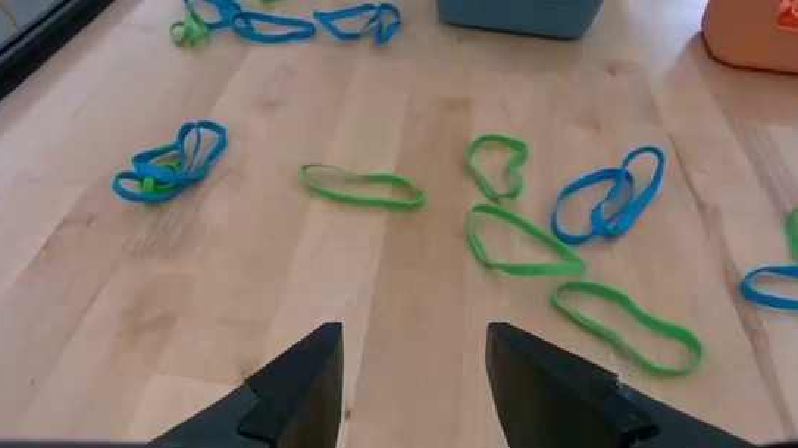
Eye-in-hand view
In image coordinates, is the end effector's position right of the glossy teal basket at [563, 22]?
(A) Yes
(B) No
B
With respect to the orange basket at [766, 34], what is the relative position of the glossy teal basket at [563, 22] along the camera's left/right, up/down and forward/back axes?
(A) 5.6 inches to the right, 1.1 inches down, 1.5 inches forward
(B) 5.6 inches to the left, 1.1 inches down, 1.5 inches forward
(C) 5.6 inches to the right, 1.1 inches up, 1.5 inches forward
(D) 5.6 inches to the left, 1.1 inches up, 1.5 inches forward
D
